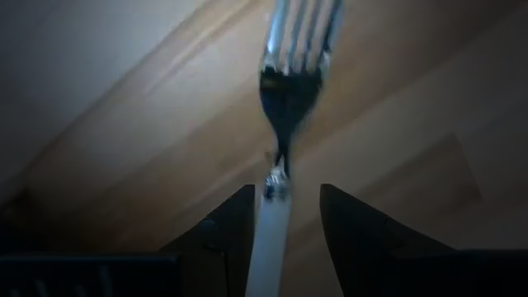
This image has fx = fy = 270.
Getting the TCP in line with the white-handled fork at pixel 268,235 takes 0.9cm to the left and 2.1cm down.
